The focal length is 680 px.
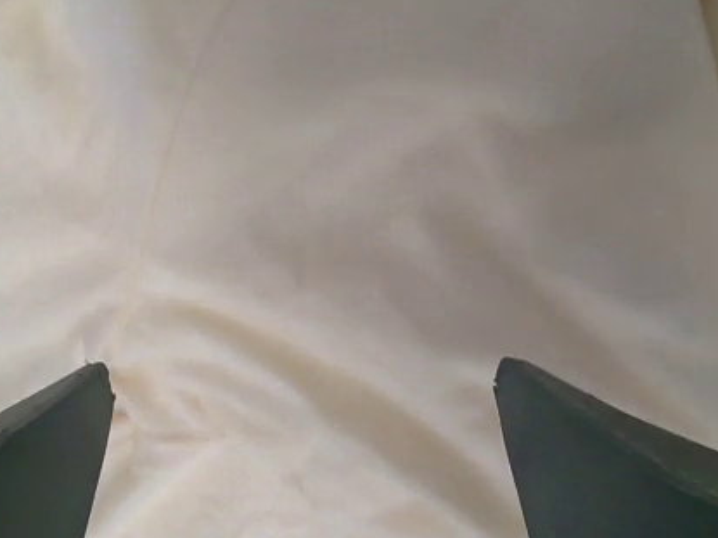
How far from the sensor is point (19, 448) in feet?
0.323

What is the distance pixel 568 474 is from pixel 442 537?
6.40 inches

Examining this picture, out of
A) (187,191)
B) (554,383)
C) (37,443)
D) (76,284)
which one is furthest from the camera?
(76,284)

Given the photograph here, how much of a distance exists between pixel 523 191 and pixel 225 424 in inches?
6.22

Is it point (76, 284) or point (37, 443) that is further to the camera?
point (76, 284)

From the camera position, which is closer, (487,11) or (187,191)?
(487,11)

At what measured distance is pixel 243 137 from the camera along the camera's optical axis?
198 mm

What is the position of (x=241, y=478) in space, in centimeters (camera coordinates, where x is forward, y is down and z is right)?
(28.6, 9.1, -5.1)

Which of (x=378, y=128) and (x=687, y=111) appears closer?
(x=687, y=111)

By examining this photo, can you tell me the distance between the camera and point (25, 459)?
100 millimetres

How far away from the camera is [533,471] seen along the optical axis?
12.9 centimetres

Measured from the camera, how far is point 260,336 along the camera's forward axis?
23.8 centimetres

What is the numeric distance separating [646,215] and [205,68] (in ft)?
0.403

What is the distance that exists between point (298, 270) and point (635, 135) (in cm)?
10.5

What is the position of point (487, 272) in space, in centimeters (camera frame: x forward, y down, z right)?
(19.5, 0.1, 3.6)

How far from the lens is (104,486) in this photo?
1.096ft

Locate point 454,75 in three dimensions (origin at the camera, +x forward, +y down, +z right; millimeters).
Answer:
(167, -47, 23)

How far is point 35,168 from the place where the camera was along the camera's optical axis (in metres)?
0.232

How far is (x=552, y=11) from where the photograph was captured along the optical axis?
0.501 ft

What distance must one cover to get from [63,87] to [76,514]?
14.3cm

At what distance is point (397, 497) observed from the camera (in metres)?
0.256

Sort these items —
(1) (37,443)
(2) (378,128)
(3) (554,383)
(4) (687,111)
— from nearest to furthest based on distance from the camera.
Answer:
(1) (37,443)
(3) (554,383)
(4) (687,111)
(2) (378,128)

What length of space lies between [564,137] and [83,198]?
160 mm
